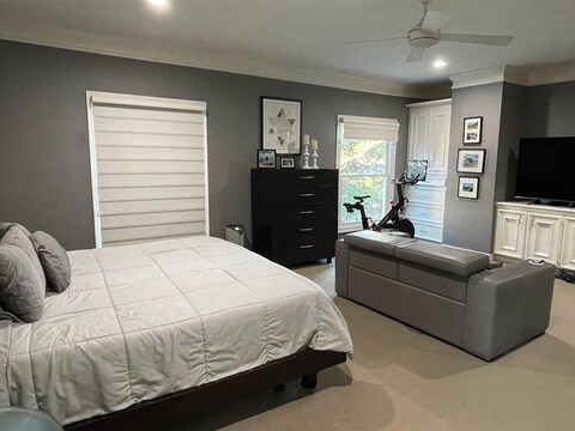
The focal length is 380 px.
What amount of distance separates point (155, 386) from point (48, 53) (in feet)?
11.6

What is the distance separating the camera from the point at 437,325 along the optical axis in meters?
2.93

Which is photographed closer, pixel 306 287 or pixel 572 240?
pixel 306 287

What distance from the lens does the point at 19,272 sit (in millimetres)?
1847

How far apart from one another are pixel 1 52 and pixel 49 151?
95cm

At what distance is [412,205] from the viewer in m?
6.62

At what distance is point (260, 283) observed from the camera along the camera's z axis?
237 cm

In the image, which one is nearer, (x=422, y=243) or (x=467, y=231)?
(x=422, y=243)

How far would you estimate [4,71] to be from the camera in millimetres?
3652

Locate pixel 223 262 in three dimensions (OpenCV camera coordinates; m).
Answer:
(-0.47, 0.35, 2.81)

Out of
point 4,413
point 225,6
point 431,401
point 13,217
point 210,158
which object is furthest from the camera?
point 210,158

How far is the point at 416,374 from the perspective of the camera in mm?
2532

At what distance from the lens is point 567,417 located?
2068mm

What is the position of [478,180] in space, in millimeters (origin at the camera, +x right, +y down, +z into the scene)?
(2749, -507, 5281)

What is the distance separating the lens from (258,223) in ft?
16.2

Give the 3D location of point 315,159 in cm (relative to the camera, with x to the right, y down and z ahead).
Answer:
(42, -81, 544)

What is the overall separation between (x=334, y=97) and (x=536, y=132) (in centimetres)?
289

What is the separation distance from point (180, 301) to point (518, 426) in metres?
1.98

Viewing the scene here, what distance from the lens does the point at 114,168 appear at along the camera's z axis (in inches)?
166

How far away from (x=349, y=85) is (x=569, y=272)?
12.7 ft

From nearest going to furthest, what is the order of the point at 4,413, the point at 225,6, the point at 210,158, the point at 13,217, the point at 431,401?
the point at 4,413 → the point at 431,401 → the point at 225,6 → the point at 13,217 → the point at 210,158

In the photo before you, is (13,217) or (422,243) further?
(13,217)

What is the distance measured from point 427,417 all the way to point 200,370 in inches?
51.0
